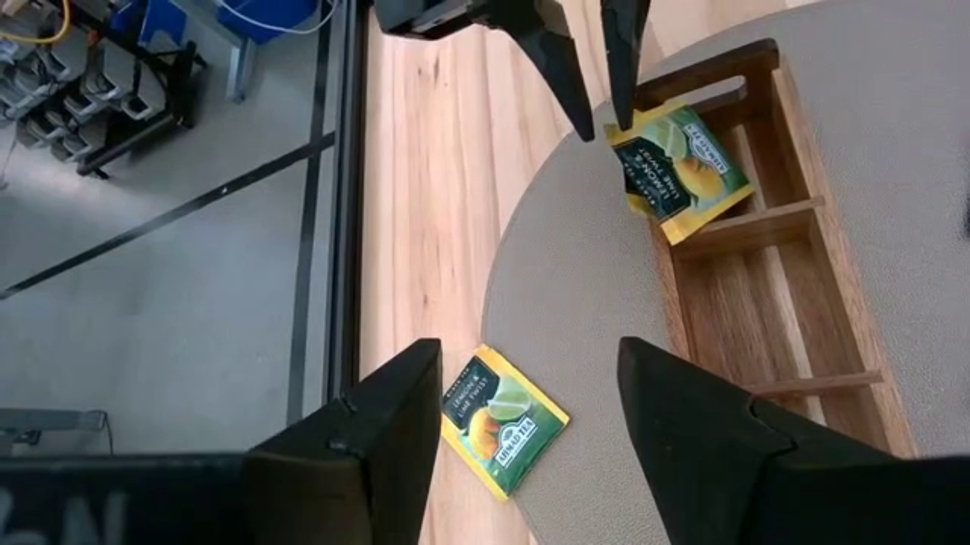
Q1. To drag a cursor across this photo from the yellow-green packet at pixel (503, 421) to the lemon tea packet at pixel (688, 183), which way would you move the mouse, right or left?
A) right
B) left
A1. A

Q2. Which way could the yellow-green packet at pixel (503, 421) slide in the image and risk hitting the lemon tea packet at pixel (688, 183), left or right?
A) left
B) right
A2. B

Q3. Would the tray at pixel (769, 318) appear on the right or left if this photo were shown unmirrored?
A) right
B) left
A3. A

